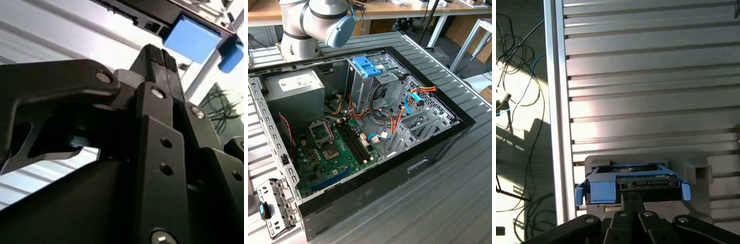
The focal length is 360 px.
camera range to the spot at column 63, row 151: 0.110 m.
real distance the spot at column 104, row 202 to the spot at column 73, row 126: 0.037 m.
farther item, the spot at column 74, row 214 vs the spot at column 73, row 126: The spot at column 73, row 126.
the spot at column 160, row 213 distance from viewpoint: 0.072 m.
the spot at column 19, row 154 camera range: 0.098 m.
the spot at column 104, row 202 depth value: 0.079 m.
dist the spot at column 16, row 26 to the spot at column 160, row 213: 0.337 m.
